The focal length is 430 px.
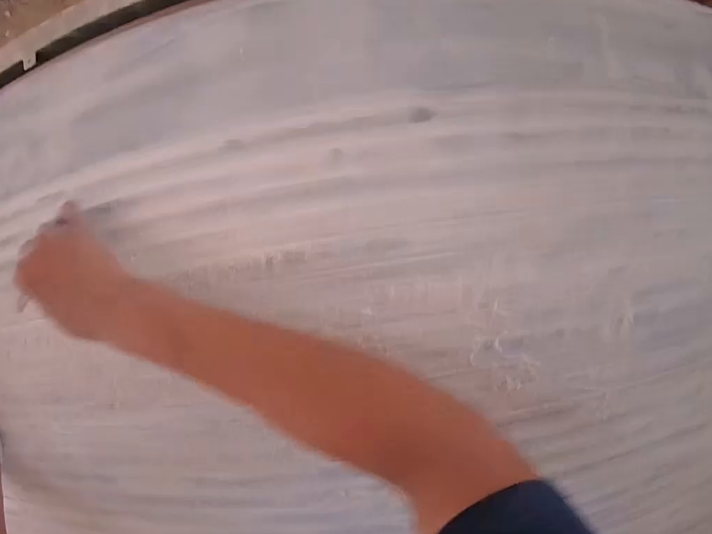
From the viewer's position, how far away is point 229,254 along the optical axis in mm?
315

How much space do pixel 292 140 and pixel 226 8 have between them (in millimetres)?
132

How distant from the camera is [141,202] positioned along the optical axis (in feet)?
1.016

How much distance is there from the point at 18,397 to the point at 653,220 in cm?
63.3

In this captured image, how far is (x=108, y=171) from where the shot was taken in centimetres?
30.7

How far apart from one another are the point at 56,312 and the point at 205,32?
248mm

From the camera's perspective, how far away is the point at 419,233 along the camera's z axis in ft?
1.036

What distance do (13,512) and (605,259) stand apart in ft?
2.230

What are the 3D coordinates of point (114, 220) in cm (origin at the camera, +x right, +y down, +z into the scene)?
(-19.7, -4.2, 31.2)

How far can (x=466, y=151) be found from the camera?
30.9 cm

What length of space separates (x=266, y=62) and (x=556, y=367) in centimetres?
33.9

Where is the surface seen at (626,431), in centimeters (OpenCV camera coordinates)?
(26.4, 14.6, 32.7)

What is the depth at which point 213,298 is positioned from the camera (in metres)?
0.318

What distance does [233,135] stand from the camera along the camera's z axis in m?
0.307

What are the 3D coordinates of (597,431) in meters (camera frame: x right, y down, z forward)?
(0.228, 0.142, 0.327)

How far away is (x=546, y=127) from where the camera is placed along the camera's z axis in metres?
0.306

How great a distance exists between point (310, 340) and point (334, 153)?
0.456ft

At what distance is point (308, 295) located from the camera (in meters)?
0.319
